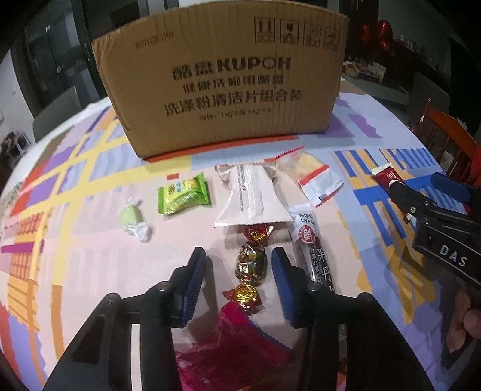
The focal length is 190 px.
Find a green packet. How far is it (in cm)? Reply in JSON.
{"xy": [183, 195], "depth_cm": 14.7}
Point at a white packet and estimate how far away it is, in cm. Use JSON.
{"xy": [252, 195], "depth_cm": 12.2}
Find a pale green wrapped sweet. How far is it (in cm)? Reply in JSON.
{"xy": [133, 219], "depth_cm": 14.1}
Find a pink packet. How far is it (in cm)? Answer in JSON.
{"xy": [228, 345], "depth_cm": 7.8}
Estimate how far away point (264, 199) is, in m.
0.12
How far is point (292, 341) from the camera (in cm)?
9.2
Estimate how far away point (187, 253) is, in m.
0.13
